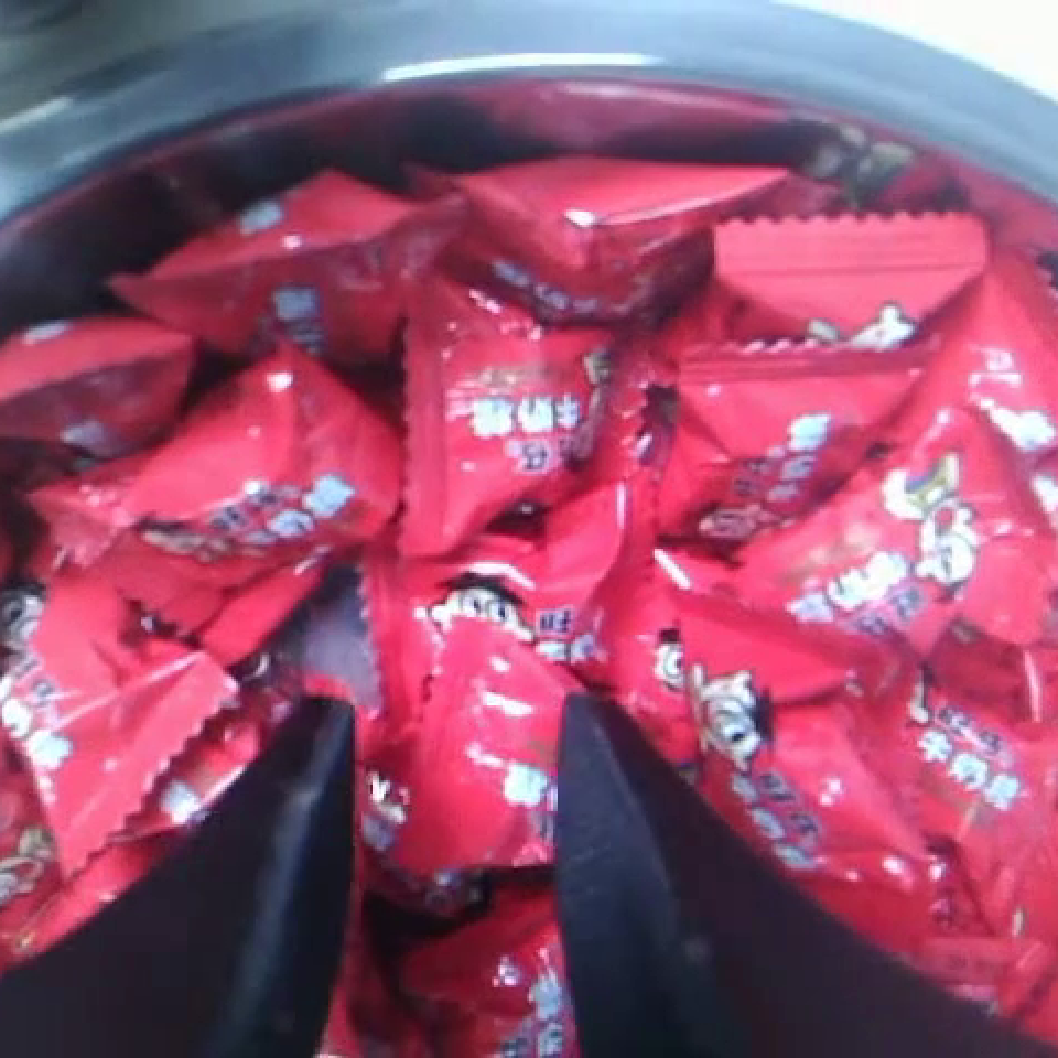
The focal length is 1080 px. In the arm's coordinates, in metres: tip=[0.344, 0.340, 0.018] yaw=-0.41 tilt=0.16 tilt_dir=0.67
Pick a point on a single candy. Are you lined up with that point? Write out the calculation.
Single candy: pixel (477, 774)
Spot straight below the gripper: (458, 750)
Gap right in the image ~ 0.002 m
Gap up in the image ~ -0.002 m
Image right, in the arm's axes = (cos(yaw), sin(yaw)) = (cos(-0.41), sin(-0.41)) = (0.917, -0.399)
Image up, in the arm's axes = (-sin(yaw), cos(yaw)) = (0.399, 0.917)
Move = gap right * image right + gap up * image up = 0.002 * (0.917, -0.399) + (-0.002) * (0.399, 0.917) = (0.001, -0.003) m
New position = tip + move = (0.344, 0.340) + (0.001, -0.003) = (0.345, 0.337) m
Length of the move = sqrt(0.001**2 + (-0.003)**2) = 0.003 m
Lined up (within 0.02 m)? 0.003 < 0.02, so yes
